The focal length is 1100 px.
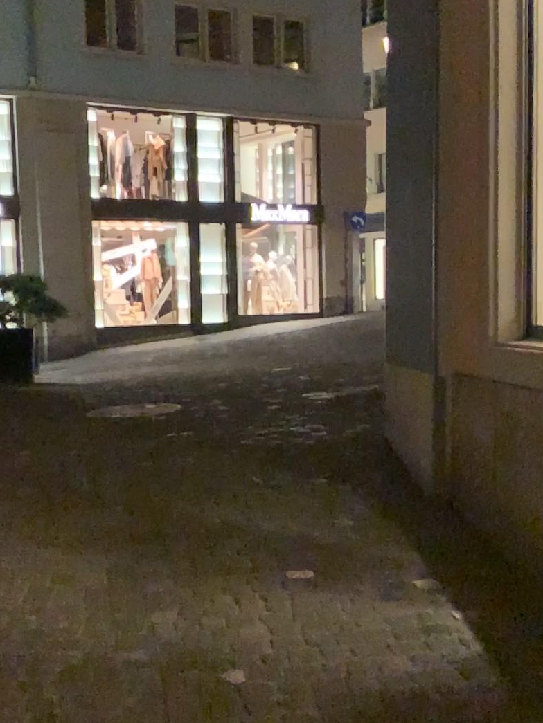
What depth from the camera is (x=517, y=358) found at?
162 inches

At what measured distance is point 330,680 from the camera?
328 centimetres

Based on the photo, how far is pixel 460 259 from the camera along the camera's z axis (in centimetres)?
485

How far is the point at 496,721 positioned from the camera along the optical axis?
3.00 m

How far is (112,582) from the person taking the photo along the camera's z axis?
13.7 feet

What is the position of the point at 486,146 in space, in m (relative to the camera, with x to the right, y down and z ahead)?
(0.90, -0.90, 4.66)

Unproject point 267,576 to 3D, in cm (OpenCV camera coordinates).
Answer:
(-1, 83, 422)

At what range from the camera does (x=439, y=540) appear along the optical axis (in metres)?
4.61

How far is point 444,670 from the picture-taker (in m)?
3.33

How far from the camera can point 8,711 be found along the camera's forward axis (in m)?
3.03

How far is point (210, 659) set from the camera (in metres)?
3.44
